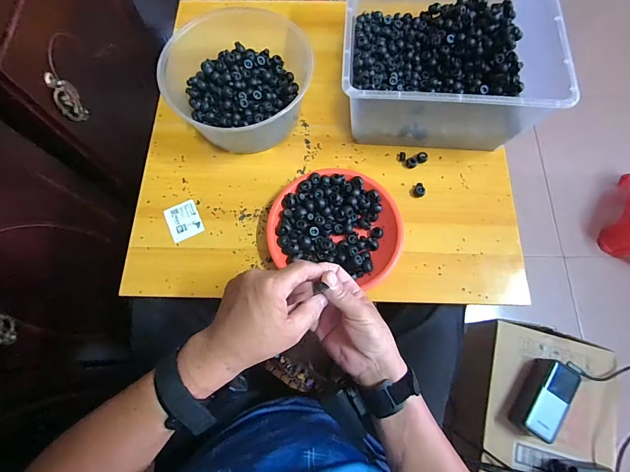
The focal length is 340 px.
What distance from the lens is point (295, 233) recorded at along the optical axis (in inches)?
19.74

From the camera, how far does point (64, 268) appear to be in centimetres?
60.5

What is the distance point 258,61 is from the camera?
0.571m

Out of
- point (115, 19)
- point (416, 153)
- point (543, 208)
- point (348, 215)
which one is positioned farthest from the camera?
point (543, 208)

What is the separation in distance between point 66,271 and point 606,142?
2001 mm

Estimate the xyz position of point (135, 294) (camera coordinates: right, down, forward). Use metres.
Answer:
(-0.263, 0.086, 0.496)

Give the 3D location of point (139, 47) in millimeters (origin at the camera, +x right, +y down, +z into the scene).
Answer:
(-366, -394, 709)

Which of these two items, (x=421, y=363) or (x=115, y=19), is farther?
(x=115, y=19)

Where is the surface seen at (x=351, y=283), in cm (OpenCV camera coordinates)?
(4.5, 5.9, 41.6)

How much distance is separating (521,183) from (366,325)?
932 mm

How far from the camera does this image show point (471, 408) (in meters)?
0.706

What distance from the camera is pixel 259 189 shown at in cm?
54.7

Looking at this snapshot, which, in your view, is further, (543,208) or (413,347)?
(543,208)

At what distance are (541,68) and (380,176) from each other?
269 mm

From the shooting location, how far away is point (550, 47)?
1.532 ft

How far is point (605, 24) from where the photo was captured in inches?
55.29

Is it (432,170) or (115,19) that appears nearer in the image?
(432,170)

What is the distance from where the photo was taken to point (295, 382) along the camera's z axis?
63.0 centimetres

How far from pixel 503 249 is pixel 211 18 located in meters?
0.580

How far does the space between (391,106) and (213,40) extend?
0.314 metres

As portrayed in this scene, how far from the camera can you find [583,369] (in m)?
0.609

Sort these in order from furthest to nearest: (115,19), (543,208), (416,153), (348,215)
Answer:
(543,208)
(115,19)
(416,153)
(348,215)

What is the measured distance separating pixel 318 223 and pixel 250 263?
4.68 inches
